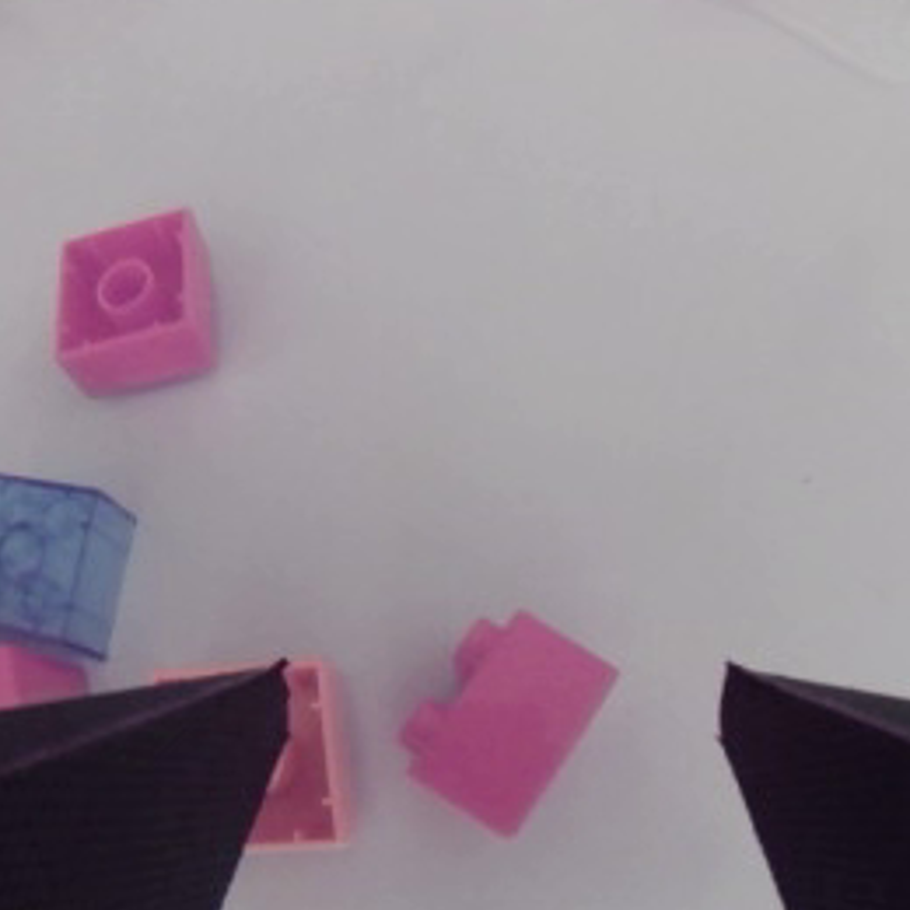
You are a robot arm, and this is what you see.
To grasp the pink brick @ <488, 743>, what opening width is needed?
1.9 cm
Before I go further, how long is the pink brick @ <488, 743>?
3.0 cm
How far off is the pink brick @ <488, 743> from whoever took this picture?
11.5 cm
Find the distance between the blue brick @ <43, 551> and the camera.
13.4 cm
